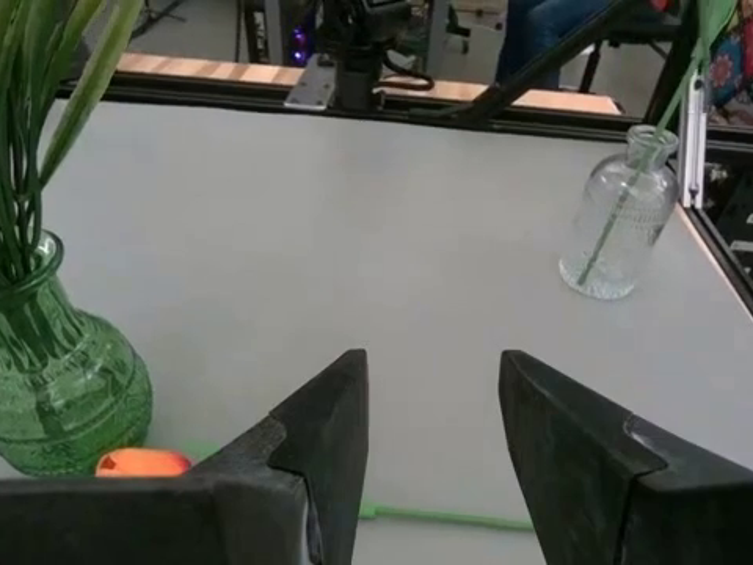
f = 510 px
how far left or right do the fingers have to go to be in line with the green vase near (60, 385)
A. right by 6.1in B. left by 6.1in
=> B
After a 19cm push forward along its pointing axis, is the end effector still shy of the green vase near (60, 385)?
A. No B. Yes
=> A
